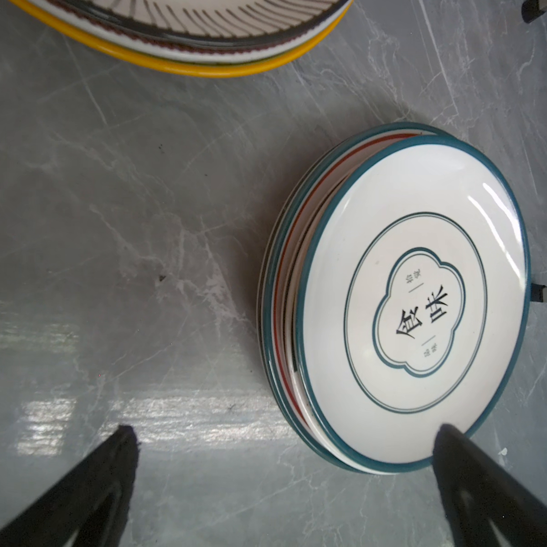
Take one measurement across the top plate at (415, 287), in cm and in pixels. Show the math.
True size ≈ 17.8 cm
Opposite edges: (395, 471), (430, 135)
Size in the image = √((430 - 395)² + (471 - 135)²) = 338 px
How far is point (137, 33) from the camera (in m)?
0.097
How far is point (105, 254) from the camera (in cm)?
14.5
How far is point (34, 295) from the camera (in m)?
0.135
